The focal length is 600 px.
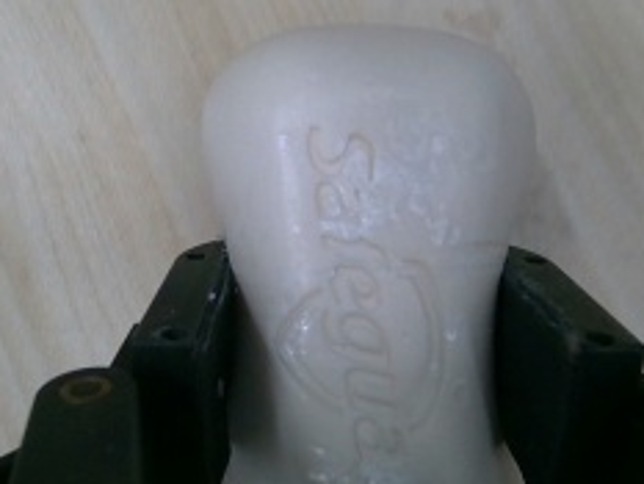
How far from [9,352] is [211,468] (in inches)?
3.28

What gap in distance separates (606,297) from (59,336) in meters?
0.125

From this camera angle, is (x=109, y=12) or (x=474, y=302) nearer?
(x=474, y=302)

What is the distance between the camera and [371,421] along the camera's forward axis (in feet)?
0.236

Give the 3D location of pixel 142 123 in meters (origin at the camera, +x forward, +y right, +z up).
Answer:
(0.135, -0.041, 0.027)

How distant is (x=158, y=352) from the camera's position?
67mm

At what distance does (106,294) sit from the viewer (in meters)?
0.134

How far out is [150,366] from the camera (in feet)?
0.222

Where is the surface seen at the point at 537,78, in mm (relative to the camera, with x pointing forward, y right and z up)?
(138, 49, 37)

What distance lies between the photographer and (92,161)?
0.134 metres

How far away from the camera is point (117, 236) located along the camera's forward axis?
13.4 cm

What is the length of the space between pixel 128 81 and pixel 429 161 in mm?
87

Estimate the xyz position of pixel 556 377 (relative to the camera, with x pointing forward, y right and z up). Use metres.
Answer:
(0.071, 0.027, -0.016)

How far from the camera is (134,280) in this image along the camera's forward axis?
0.135m

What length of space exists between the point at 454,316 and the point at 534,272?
0.017 metres

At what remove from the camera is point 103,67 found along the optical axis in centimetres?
13.4

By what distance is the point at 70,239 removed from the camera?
13.4 centimetres

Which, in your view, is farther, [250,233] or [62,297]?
[62,297]

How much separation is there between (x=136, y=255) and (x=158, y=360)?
0.235ft

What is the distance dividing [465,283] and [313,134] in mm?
27

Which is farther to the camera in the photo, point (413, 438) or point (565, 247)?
point (565, 247)
